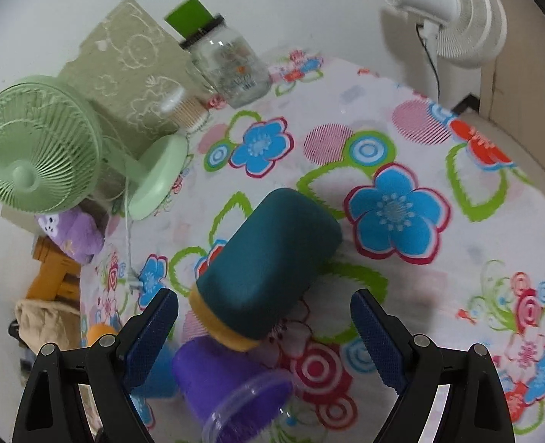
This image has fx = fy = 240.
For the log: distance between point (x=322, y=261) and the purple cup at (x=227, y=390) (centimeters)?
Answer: I get 10.1 cm.
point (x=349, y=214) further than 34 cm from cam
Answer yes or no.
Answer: No
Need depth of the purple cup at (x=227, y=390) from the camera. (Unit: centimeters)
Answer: The camera is 10.4 cm from the purple cup at (x=227, y=390).
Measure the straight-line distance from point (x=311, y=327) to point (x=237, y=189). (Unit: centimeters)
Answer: 16.4 cm
